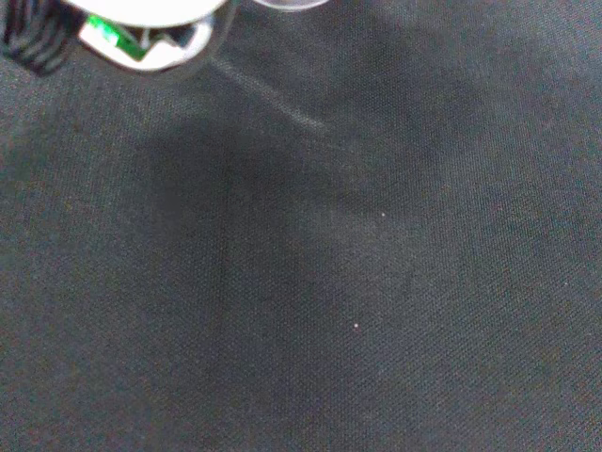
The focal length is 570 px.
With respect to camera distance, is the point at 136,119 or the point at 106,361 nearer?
the point at 106,361

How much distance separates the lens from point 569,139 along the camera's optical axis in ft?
0.540

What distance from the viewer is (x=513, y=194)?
0.502ft

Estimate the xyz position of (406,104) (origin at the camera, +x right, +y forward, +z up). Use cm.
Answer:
(2.8, 15.9, 3.4)

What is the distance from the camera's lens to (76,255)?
0.125 meters

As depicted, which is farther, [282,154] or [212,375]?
[282,154]

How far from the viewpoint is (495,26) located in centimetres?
17.8

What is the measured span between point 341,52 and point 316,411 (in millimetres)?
97

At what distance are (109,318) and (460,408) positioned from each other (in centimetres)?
7.8

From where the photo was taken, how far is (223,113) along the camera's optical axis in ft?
0.480

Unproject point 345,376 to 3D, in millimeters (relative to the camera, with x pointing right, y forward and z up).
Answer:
(9, 125, -32)

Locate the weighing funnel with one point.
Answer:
[291, 3]

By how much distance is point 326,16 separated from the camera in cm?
16.7

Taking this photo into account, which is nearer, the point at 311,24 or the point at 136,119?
the point at 136,119

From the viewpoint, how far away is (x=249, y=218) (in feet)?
0.445

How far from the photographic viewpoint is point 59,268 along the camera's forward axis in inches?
4.83

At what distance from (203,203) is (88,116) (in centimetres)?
3.5
